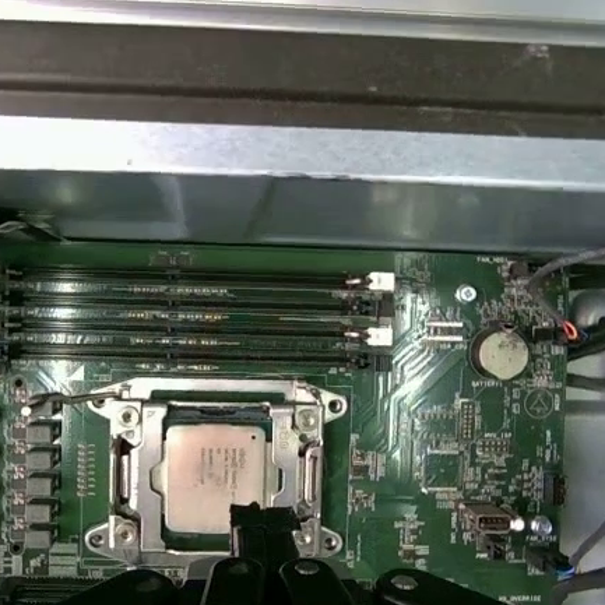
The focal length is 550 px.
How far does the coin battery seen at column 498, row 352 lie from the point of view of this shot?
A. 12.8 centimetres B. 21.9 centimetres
B
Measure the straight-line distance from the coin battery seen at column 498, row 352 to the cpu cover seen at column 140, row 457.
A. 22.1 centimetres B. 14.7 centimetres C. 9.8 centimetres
B
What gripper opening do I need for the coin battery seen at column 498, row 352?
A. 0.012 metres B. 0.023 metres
B
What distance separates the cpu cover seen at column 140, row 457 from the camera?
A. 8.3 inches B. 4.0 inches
A
